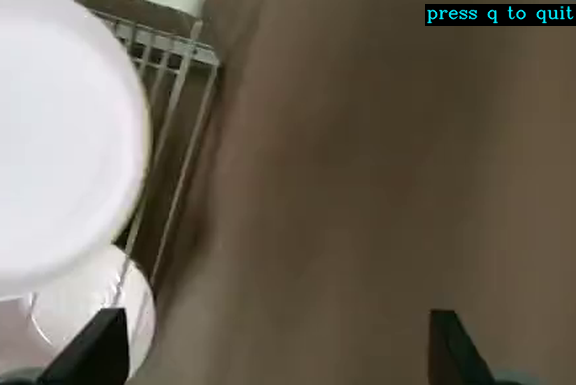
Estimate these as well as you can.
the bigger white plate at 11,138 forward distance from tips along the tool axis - 5.8 inches.
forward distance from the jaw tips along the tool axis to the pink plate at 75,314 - 8.6 inches.
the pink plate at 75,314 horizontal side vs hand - Left.
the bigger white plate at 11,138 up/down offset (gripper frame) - 1.6 inches up.
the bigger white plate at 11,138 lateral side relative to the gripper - Left.
